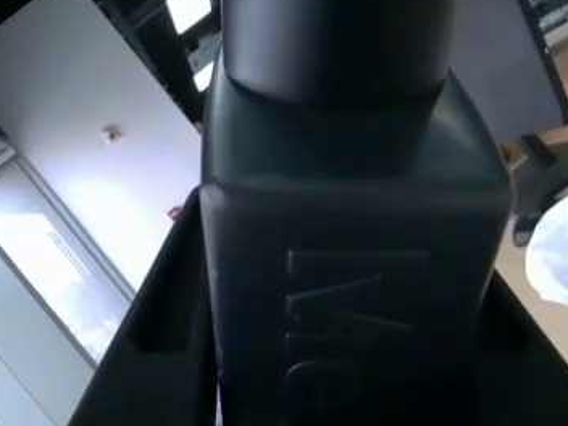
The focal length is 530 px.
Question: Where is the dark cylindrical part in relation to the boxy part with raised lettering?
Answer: The dark cylindrical part is on top of the boxy part with raised lettering.

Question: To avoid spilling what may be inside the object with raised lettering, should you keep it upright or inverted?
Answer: Upright

Question: Find the distance between the spot at (7, 47) and the camera.
Answer: Depth: 322.4 cm.

Question: Identify the one closer to the camera: the spot at (480, 191) or the spot at (144, 150).
Answer: The spot at (480, 191), by the look of it.

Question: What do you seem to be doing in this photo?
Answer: You seem to be picking up or holding a dark bottle with your gripper.

Question: Is the spot at (100, 196) nearer the camera than the bottle at (349, 247) is? (yes/no)
Answer: No.

Question: how far is it the spot at (100, 196) to the spot at (321, 228)
Answer: I'd say 332.3 cm.

